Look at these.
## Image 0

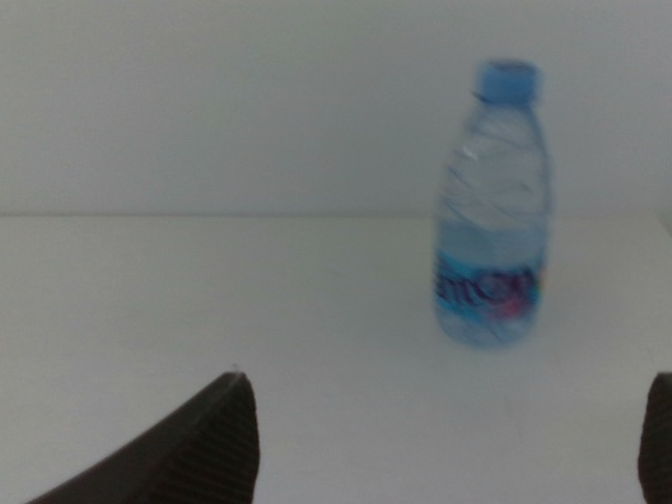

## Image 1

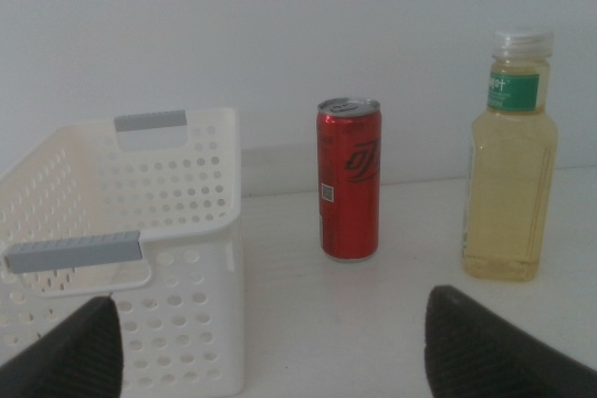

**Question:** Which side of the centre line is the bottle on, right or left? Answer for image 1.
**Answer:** right

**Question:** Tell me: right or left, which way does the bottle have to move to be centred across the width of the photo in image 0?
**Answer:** left

